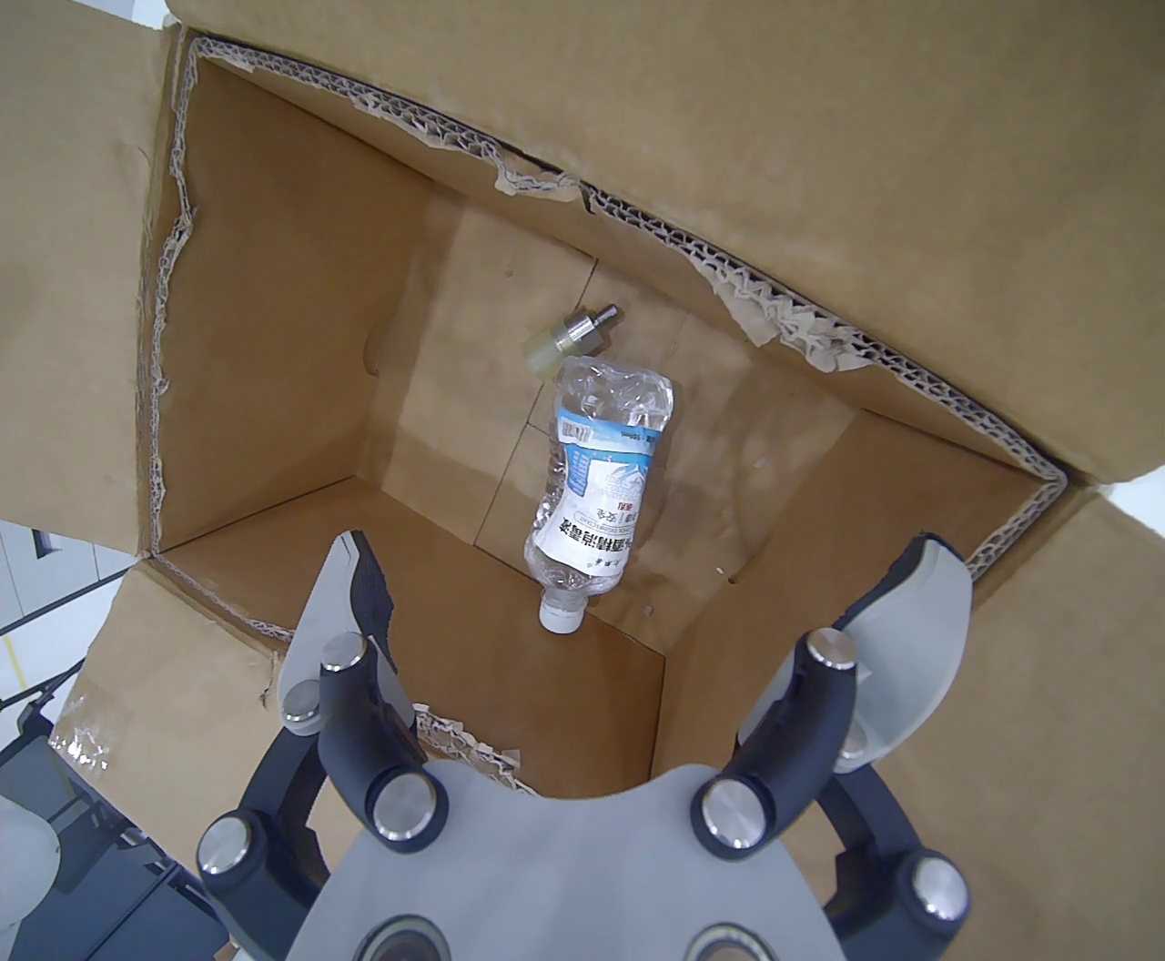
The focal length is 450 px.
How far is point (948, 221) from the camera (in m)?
0.076
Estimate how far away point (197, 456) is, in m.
0.220
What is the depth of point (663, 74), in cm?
8.0
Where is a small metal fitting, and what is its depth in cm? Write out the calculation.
Position in the image: (569, 339)
Opposite edges: (529, 366), (618, 307)
Span in the image = √((618 - 529)² + (366 - 307)²) = 107 px
True span ≈ 6.6 cm
Distance = focal length × true span / span in the image = 450 × 6.6 / 107 = 27.8 cm
